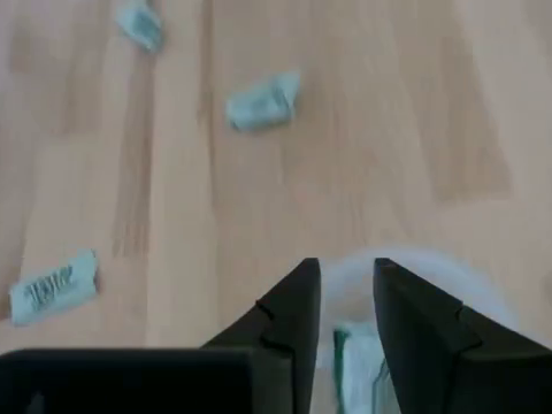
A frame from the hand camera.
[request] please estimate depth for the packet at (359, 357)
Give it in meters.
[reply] 0.194 m
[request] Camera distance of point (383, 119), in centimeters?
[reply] 24.6 cm
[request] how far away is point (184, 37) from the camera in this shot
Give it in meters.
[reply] 0.310 m
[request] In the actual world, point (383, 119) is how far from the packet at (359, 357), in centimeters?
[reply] 15.2 cm
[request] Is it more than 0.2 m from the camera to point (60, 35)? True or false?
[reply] true
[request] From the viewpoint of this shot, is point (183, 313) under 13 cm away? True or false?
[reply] false
